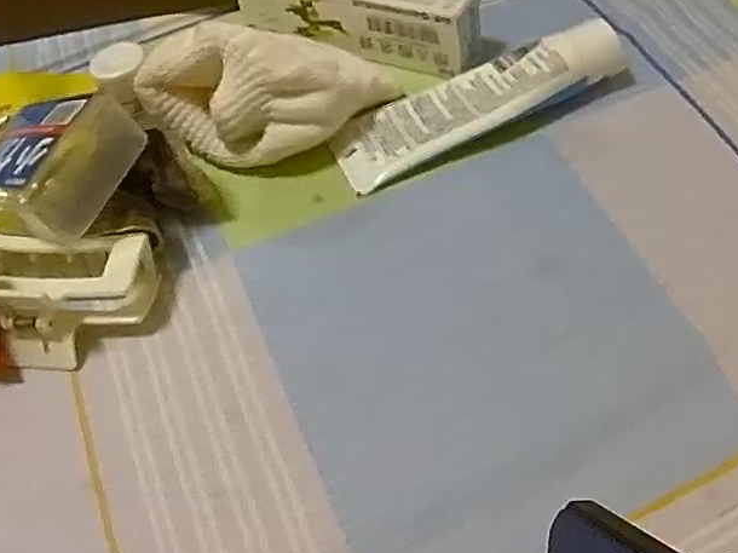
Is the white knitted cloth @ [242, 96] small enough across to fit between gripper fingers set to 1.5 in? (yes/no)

no

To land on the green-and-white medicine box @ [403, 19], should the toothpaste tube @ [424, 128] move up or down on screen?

up

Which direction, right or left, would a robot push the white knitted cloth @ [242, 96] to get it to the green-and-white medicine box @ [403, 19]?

right

